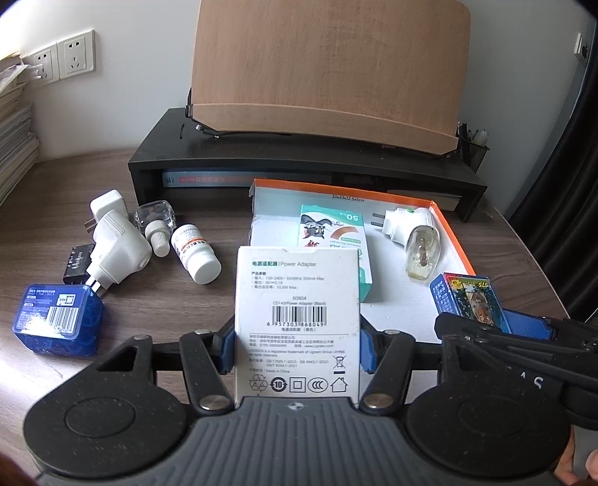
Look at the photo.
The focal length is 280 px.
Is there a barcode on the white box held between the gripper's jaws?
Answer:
Yes, there is.
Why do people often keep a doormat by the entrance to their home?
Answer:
To wipe dirt off their shoes.
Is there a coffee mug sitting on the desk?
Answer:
No, there isn't.
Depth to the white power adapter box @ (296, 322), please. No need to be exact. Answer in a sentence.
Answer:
I'd say 5 inches.
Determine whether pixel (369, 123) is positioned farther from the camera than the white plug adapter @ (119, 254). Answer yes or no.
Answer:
Yes.
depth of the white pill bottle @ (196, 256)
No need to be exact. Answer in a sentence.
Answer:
The depth is 9 inches.
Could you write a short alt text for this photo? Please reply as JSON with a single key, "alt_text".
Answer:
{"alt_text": "A black gripper holds a white box above a wooden desk scattered with small boxes, bottles and plugs, with a black stand behind."}
